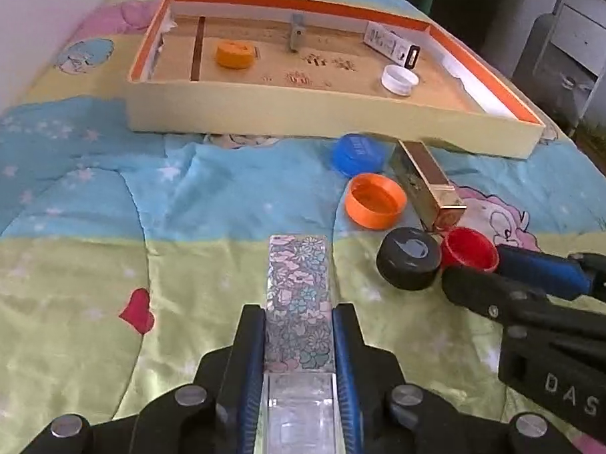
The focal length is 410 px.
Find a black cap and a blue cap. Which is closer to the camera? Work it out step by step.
Black cap: at (406, 261), depth ≈ 17.6 cm
Blue cap: at (355, 155), depth ≈ 22.7 cm
Compare the depths: 17.6 < 22.7
Closer to the camera: black cap
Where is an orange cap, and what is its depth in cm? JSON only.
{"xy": [377, 200], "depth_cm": 21.7}
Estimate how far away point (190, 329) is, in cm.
14.4
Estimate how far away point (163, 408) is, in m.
0.072
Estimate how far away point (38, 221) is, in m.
0.164
